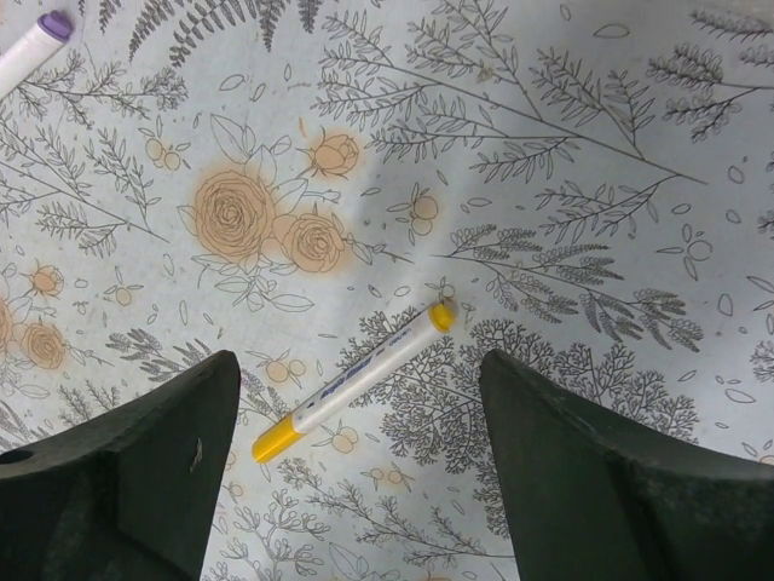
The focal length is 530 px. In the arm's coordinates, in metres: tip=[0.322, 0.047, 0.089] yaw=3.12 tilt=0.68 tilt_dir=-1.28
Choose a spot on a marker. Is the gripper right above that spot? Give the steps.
Marker: at (408, 341)
Where the gripper would land: (408, 293)
Offset right in the image ≈ 0.001 m
Offset up in the image ≈ -0.020 m
Image right, in the arm's axes = (cos(yaw), sin(yaw)) = (cos(3.12), sin(3.12)) = (-1.000, 0.022)
Image up, in the arm's axes = (-sin(yaw), cos(yaw)) = (-0.022, -1.000)
Move = offset right · image right + offset up · image up = 0.001 · (-1.000, 0.022) + (-0.020) · (-0.022, -1.000) = (-0.001, 0.020) m
New position = tip + move = (0.322, 0.047) + (-0.001, 0.020) = (0.321, 0.067) m
Distance to move = √((-0.001)² + 0.020²) = 0.02002 m
Lined up (within 0.02 m)? 0.02002 ≥ 0.02, so no
